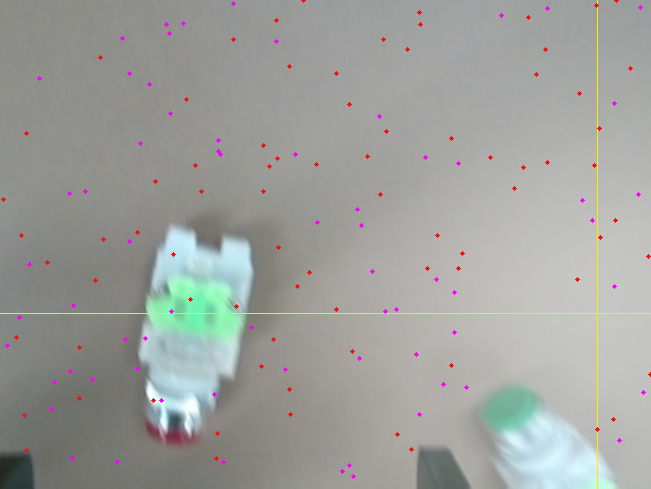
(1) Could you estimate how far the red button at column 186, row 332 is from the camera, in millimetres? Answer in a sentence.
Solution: The red button at column 186, row 332 is at a depth of 244 millimetres.
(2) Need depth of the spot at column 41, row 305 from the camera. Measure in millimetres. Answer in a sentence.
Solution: In this image, the depth of the spot at column 41, row 305 is roughly 259 millimetres.
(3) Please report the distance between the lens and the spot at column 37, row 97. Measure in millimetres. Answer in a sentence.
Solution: The estimated depth of the spot at column 37, row 97 from the camera is 241 millimetres.
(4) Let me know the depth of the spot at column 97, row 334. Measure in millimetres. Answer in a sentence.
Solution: The spot at column 97, row 334 sits 265 millimetres from the camera.
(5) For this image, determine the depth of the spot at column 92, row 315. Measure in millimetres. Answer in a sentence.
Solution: The spot at column 92, row 315 has a depth from the camera of 263 millimetres.
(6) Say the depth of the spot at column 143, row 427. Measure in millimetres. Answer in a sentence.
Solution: The range from the camera to the spot at column 143, row 427 is 277 millimetres.
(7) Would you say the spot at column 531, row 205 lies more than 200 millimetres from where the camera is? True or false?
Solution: True.
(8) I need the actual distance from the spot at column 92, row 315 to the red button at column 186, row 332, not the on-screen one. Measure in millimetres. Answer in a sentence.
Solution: Measured point to point, the spot at column 92, row 315 and the red button at column 186, row 332 are 48 millimetres apart.
